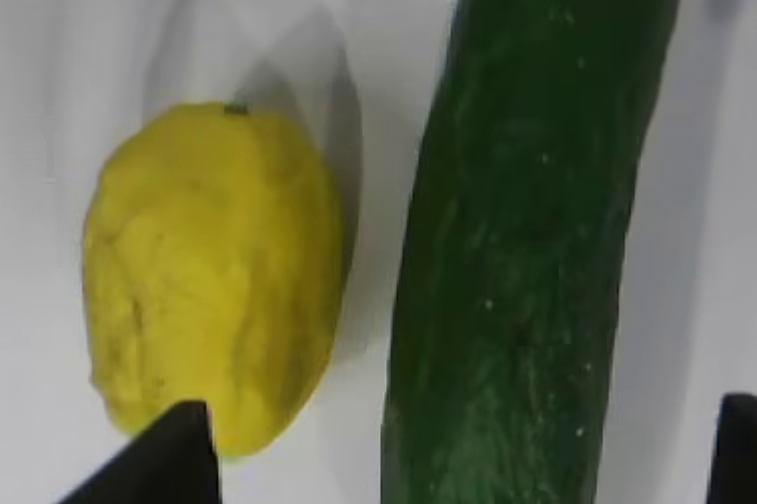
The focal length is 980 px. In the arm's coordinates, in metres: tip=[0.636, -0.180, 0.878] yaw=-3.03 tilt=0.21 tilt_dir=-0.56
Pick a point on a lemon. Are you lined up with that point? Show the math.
Lemon: pixel (213, 277)
Going straight down, the gripper lands at: (496, 337)
Error right in the image ≈ -0.047 m
Error up in the image ≈ 0.009 m
Image right, in the arm's axes = (cos(yaw), sin(yaw)) = (cos(-3.03), sin(-3.03)) = (-0.994, -0.111)
Image up, in the arm's axes = (-sin(yaw), cos(yaw)) = (0.111, -0.994)
Move = error right × image right + error up × image up = -0.047 × (-0.994, -0.111) + 0.009 × (0.111, -0.994) = (0.048, -0.004) m
New position = tip + move = (0.636, -0.180) + (0.048, -0.004) = (0.684, -0.184) m
Length of the move = √(0.048² + (-0.004)²) = 0.048 m
Lined up (within 0.02 m)? 0.048 ≥ 0.02, so no
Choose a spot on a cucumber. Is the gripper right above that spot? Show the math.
Cucumber: pixel (523, 319)
Going straight down, the gripper lands at: (496, 337)
Error right in the image ≈ 0.004 m
Error up in the image ≈ 0.004 m
Image right, in the arm's axes = (cos(yaw), sin(yaw)) = (cos(-3.03), sin(-3.03)) = (-0.994, -0.111)
Image up, in the arm's axes = (-sin(yaw), cos(yaw)) = (0.111, -0.994)
Move = error right × image right + error up × image up = 0.004 × (-0.994, -0.111) + 0.004 × (0.111, -0.994) = (-0.004, -0.004) m
New position = tip + move = (0.636, -0.180) + (-0.004, -0.004) = (0.632, -0.184) m
Length of the move = √((-0.004)² + (-0.004)²) = 0.006 m
Lined up (within 0.02 m)? 0.006 < 0.02, so yes
